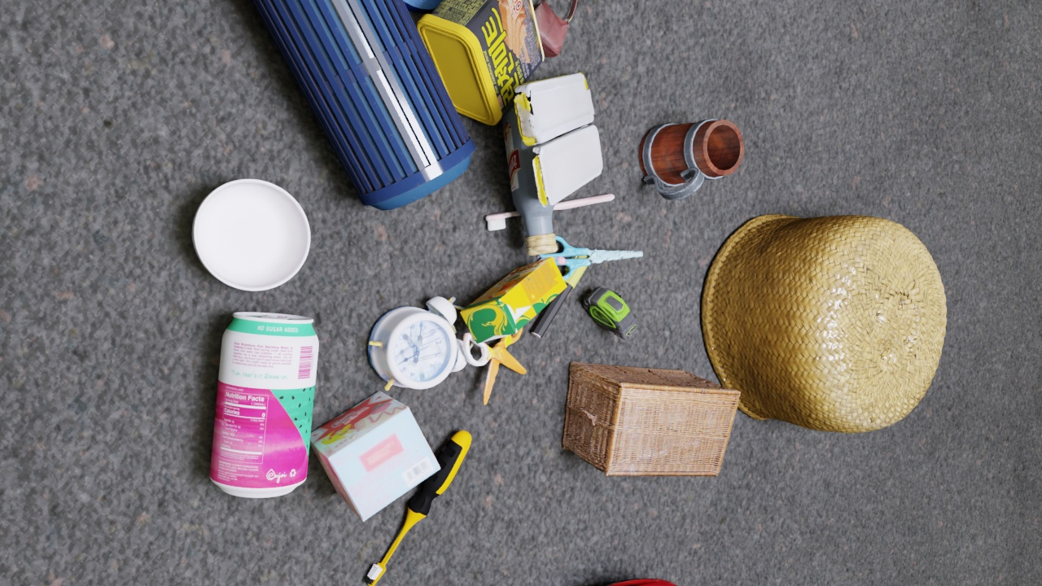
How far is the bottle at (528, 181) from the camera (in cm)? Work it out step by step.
Endpoints: (508, 109), (547, 253)
Actual size ≈ 16.7 cm
Size in pixels = √((547 − 508)² + (253 − 109)²) = 149 px
Focal length ≈ 750 px
Depth = focal length × actual size ÷ size in pixels = 750 × 16.7 ÷ 149 = 84.1 cm
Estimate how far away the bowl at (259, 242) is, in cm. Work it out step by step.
Endpoints: (191, 234), (311, 234)
Actual size ≈ 11.4 cm
Size in pixels = 311 − 191 = 120 px
Depth = focal length × actual size ÷ size in pixels = 750 × 11.4 ÷ 120 = 71.2 cm
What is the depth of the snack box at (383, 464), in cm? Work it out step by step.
Endpoints: (330, 480), (418, 426)
Actual size ≈ 10.7 cm
Size in pixels = √((418 − 330)² + (480 − 426)²) = 103 px
Depth = focal length × actual size ÷ size in pixels = 750 × 10.7 ÷ 103 = 77.9 cm
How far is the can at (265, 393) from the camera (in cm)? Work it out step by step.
Endpoints: (273, 312), (257, 498)
Actual size ≈ 17.8 cm
Size in pixels = √((273 − 257)² + (498 − 312)²) = 187 px
Depth = focal length × actual size ÷ size in pixels = 750 × 17.8 ÷ 187 = 71.4 cm
